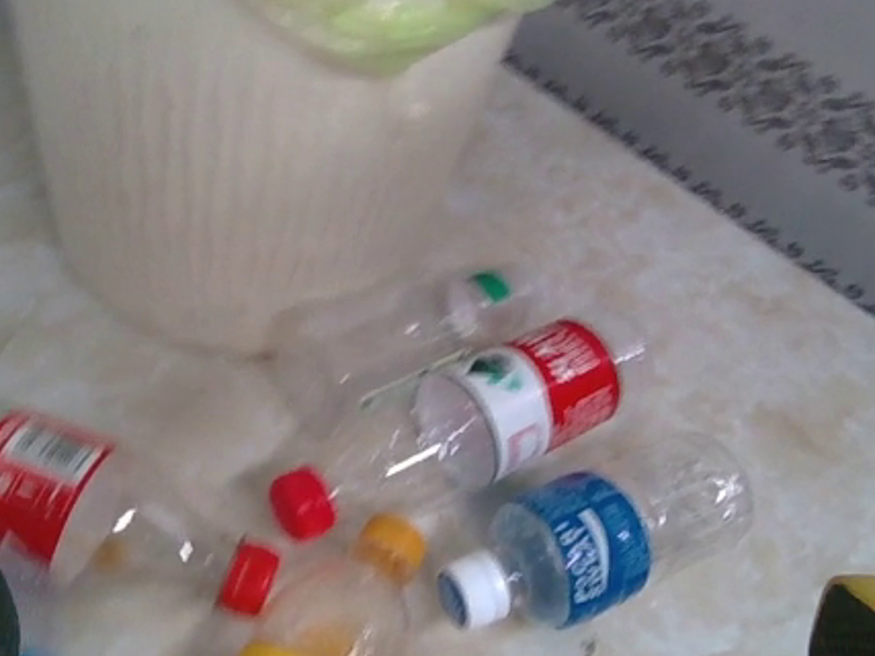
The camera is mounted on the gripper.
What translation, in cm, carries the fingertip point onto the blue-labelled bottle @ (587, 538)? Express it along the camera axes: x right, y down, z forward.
(7.7, 6.2, 25.4)
